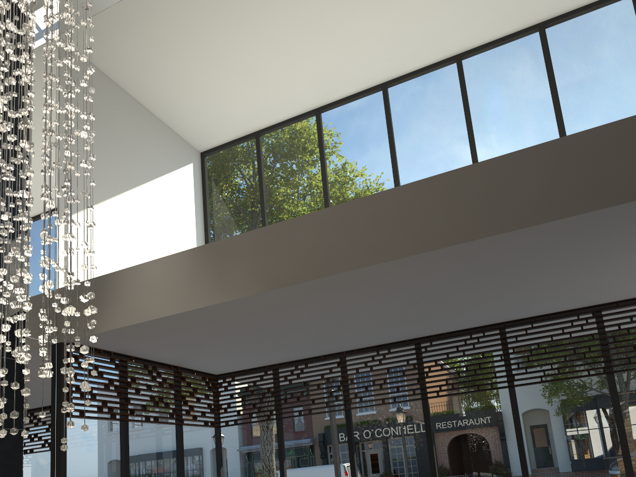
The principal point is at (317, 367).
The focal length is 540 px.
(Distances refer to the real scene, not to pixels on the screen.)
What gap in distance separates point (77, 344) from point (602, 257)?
11.7 feet

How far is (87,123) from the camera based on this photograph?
3516mm

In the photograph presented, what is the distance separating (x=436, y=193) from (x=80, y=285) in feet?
10.2

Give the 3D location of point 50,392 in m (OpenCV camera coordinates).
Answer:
(-2.27, 0.21, 4.54)

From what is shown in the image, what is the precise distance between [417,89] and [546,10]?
145 centimetres

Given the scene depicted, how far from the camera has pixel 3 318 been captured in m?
4.25

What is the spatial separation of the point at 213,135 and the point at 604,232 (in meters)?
5.32

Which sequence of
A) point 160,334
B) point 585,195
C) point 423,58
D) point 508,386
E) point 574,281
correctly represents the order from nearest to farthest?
point 585,195
point 574,281
point 160,334
point 508,386
point 423,58

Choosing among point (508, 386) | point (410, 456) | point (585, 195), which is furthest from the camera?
point (410, 456)

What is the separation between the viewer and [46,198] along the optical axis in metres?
2.83

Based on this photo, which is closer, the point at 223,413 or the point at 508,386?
the point at 508,386

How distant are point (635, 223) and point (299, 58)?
13.8 feet

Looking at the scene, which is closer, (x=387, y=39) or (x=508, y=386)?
(x=508, y=386)

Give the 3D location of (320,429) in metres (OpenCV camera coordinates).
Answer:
(0.02, 0.70, 6.06)

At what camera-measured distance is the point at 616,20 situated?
537 cm

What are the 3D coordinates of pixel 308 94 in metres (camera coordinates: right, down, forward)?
(-0.11, -3.27, 6.42)

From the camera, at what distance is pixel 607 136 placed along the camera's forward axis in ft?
10.0

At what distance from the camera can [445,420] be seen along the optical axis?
5.50m

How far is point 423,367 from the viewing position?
18.3ft

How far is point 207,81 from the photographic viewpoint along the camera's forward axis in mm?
6067

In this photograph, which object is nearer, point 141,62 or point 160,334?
point 160,334

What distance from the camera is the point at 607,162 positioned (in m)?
3.04

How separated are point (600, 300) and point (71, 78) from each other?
449 cm
